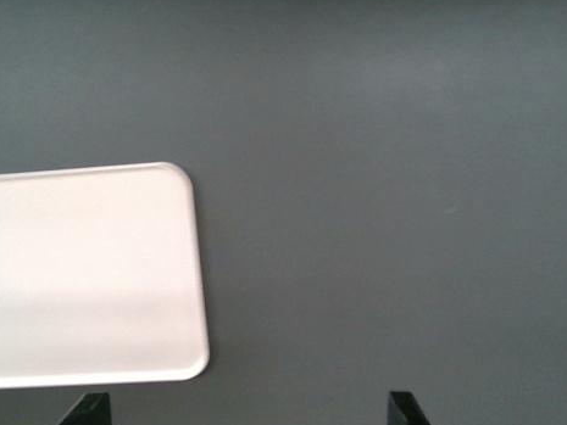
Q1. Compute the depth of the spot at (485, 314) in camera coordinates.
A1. 572 millimetres

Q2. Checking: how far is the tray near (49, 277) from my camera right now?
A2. 567 millimetres

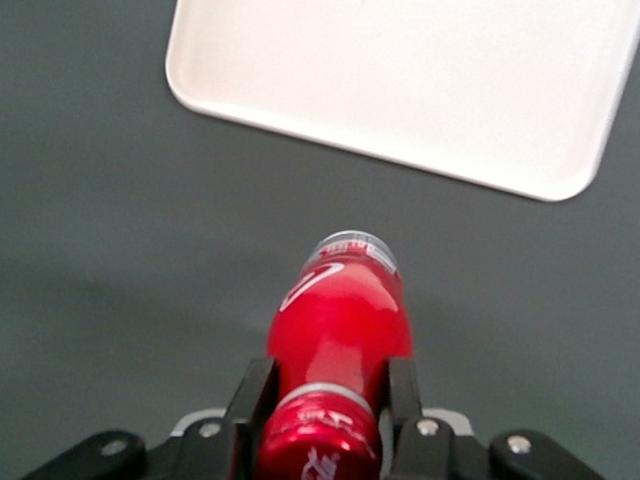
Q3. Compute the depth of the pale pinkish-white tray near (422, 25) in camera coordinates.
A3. 432 millimetres

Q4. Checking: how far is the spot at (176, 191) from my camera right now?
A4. 472 millimetres

